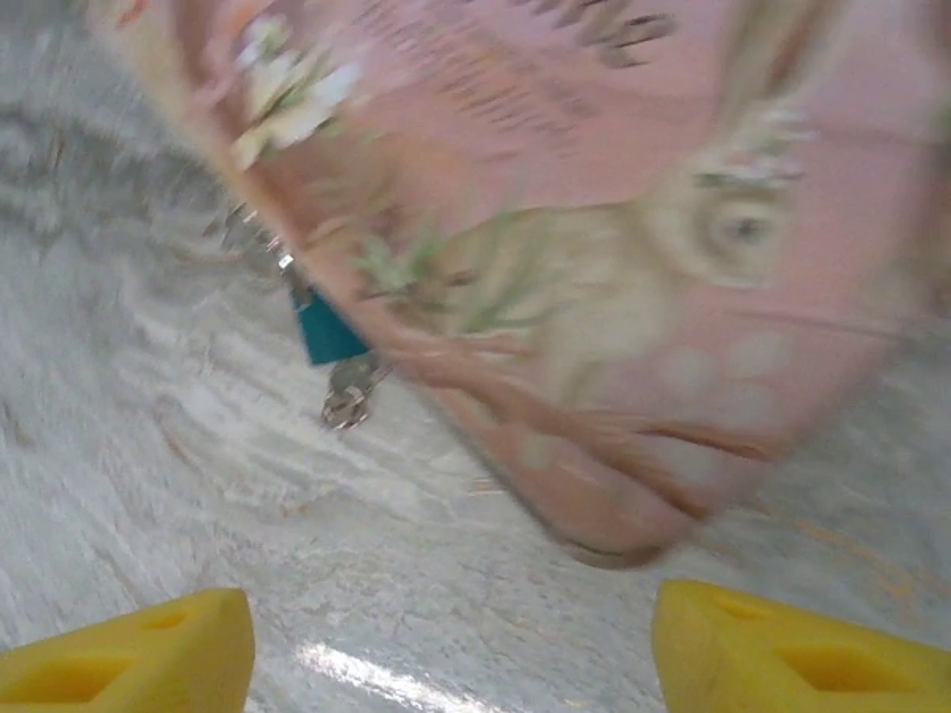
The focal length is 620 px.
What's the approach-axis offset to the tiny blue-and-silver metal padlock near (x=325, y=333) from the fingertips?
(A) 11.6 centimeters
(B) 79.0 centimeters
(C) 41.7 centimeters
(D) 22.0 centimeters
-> (A) 11.6 centimeters
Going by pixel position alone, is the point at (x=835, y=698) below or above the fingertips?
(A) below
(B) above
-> (A) below
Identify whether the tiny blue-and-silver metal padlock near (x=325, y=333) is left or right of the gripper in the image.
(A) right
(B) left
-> (B) left
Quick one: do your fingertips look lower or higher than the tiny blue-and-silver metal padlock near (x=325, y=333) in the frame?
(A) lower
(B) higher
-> (A) lower
